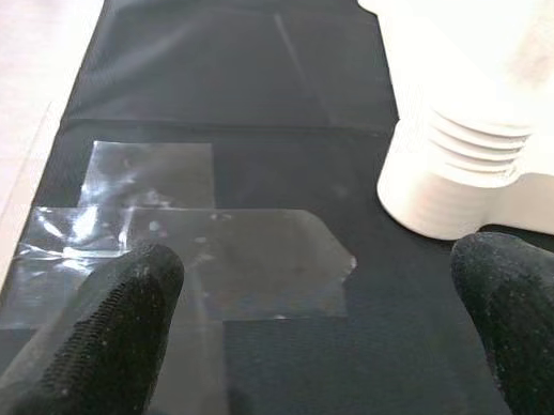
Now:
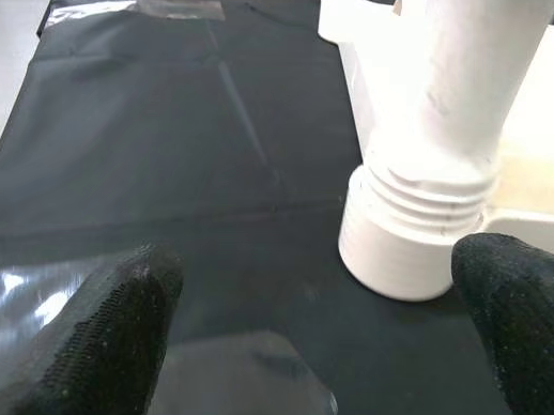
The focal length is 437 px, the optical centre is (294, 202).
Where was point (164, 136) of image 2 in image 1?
[224, 64]
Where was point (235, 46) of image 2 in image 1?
[289, 0]
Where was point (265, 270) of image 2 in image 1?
[306, 169]
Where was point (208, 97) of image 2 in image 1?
[262, 38]
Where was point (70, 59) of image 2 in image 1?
out of view
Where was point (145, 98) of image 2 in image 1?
[208, 33]
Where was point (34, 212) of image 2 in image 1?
[118, 106]
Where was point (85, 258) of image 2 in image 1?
[160, 143]
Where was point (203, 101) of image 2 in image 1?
[259, 41]
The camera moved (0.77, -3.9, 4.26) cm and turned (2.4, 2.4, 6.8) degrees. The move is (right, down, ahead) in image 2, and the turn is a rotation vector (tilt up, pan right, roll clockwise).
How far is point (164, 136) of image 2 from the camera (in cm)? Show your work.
Match in image 1: (224, 64)
Lens distortion: small
Without the rotation = (224, 64) rotated by (-2.4, -2.4, -6.8) degrees = (191, 93)
Shift in y = 93 - 136 = -43 px
Pixels from centre = 93 - 202 = -109 px
Depth = (focal length * move down - pixels from centre * move ahead) / shift = (437 * (-3.9) - (-109) * 4.26) / (-43) = (-1704.3 - (-464.34)) / (-43) = -1239.96 / (-43) = 28.8 cm
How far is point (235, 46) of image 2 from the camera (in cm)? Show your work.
Match in image 1: (289, 0)
Lens distortion: small
Without the rotation = (289, 0) rotated by (-2.4, -2.4, -6.8) degrees = (249, 24)
Shift in y = 24 - 46 = -22 px
Pixels from centre = 24 - 202 = -178 px
Depth = (focal length * move down - pixels from centre * move ahead) / shift = (437 * (-3.9) - (-178) * 4.26) / (-22) = (-1704.3 - (-758.28)) / (-22) = -946.02 / (-22) = 43.0 cm
